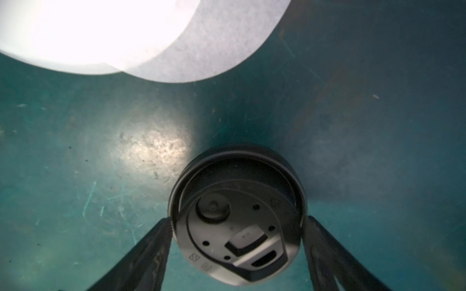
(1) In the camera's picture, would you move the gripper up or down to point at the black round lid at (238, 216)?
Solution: Up, as the camera sees it.
